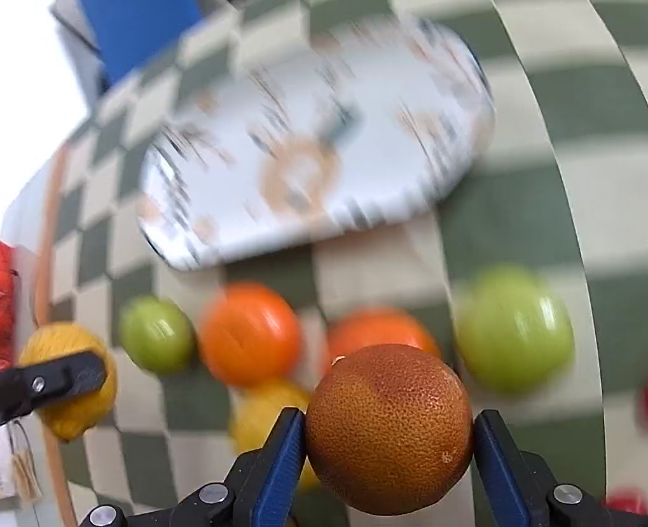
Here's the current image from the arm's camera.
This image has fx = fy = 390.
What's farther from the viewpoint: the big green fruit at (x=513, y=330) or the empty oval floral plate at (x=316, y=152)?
empty oval floral plate
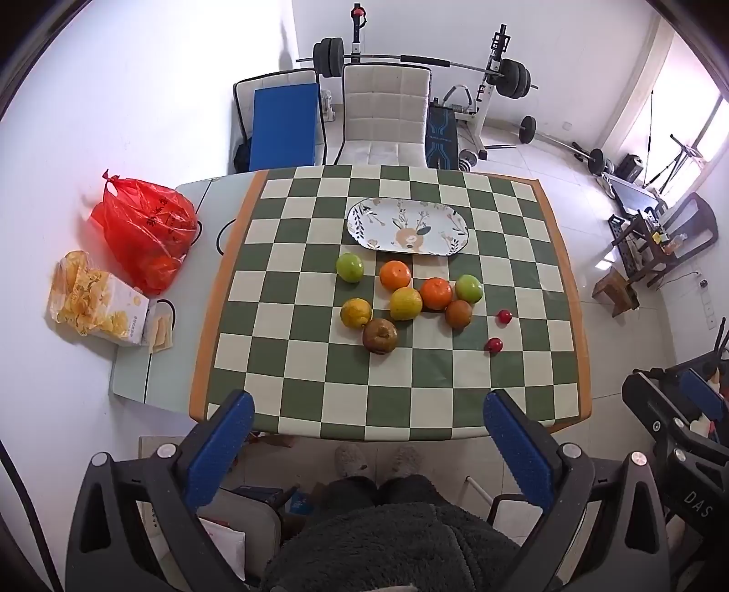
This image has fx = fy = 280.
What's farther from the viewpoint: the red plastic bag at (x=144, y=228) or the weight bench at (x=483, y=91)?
weight bench
